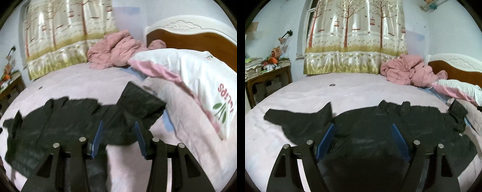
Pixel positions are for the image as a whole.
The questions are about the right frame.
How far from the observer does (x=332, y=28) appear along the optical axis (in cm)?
93.7

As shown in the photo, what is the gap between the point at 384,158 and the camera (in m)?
0.19

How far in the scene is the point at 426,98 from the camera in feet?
1.99

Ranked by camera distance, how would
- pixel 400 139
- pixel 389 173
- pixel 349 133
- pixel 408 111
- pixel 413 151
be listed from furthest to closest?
pixel 408 111 → pixel 349 133 → pixel 389 173 → pixel 400 139 → pixel 413 151

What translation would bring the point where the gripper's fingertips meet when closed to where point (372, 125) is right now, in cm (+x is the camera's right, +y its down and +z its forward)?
(3.2, 5.7, 18.4)

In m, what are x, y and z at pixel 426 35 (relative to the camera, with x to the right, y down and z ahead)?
(1.123, -1.157, 1.016)

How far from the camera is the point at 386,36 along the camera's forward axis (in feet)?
3.45

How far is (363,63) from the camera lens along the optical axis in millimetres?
1216

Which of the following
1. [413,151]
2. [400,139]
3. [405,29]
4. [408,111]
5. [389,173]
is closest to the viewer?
[413,151]

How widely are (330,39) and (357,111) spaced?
1.17 metres

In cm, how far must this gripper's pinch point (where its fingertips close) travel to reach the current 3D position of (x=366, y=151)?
13.2

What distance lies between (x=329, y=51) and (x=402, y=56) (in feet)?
3.29

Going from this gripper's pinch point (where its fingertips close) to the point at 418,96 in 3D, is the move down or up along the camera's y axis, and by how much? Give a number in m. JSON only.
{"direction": "up", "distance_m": 0.064}

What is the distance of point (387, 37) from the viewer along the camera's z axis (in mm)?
1059

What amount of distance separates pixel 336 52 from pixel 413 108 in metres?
1.20

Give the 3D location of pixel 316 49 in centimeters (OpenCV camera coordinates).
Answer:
(-65.1, -70.5, 100.1)

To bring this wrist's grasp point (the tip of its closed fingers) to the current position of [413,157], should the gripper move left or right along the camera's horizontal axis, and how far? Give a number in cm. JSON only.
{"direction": "right", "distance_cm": 4.1}

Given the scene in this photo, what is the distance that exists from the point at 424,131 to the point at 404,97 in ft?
1.20

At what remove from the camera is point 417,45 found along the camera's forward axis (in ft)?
3.68

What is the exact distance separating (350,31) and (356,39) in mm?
170

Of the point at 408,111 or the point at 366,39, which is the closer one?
the point at 408,111

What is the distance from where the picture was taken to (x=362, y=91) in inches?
26.16

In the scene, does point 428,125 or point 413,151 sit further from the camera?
point 428,125

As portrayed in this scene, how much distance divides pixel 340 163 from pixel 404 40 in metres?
1.56

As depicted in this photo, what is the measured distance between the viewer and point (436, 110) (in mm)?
392

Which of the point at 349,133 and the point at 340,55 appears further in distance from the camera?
the point at 340,55

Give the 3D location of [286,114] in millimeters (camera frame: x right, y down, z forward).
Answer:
(-356, 69, 303)
